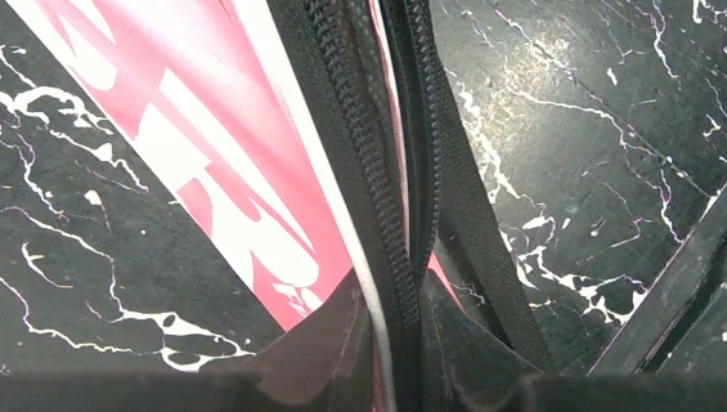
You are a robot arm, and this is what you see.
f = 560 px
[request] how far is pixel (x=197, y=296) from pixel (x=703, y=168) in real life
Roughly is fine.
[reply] About 11 in apart.
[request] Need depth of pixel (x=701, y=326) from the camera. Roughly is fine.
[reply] Looks like 12 in.
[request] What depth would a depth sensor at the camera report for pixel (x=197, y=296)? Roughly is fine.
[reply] Roughly 11 in from the viewpoint.
